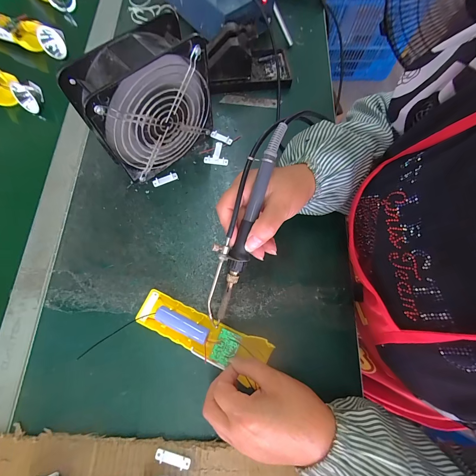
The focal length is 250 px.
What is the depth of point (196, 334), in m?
0.277
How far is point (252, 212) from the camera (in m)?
0.233
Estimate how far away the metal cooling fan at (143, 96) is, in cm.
31.6
